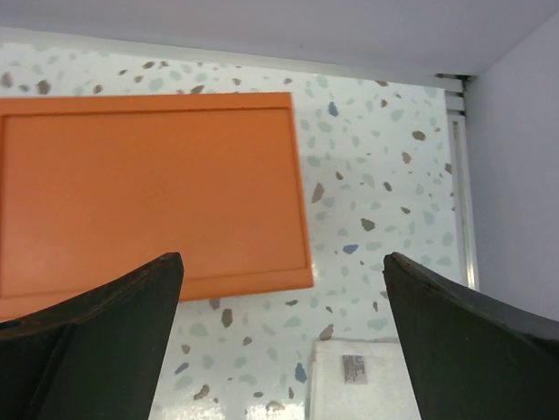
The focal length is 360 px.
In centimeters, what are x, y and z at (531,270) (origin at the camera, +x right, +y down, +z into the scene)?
(29.5, 7.0, 40.6)

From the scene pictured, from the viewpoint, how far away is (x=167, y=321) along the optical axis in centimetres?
13.0

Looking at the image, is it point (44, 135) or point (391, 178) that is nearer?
point (44, 135)

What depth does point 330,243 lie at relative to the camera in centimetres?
43.5

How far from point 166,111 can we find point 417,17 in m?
0.321

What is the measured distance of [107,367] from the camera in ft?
0.284

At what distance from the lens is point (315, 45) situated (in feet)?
1.555

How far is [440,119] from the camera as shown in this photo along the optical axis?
0.496 m

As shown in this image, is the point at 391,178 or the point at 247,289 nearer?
the point at 247,289

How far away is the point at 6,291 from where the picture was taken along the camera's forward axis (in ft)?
0.796

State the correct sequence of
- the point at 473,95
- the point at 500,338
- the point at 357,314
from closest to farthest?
the point at 500,338 < the point at 357,314 < the point at 473,95

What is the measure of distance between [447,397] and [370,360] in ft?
1.084

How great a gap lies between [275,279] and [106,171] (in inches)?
5.98

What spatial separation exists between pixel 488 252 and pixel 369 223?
0.177 metres

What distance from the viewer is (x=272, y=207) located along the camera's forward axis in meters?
0.286

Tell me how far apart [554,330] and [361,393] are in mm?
360

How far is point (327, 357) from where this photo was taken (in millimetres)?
391

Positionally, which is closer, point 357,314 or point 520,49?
point 357,314

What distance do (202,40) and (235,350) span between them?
0.390 meters

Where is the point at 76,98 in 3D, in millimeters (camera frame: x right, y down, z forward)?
(-158, -87, 277)

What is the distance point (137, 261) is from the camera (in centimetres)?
26.0

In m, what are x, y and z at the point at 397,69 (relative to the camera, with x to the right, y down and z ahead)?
(0.169, -0.201, 0.507)

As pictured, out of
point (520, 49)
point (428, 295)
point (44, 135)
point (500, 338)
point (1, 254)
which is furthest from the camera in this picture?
point (520, 49)
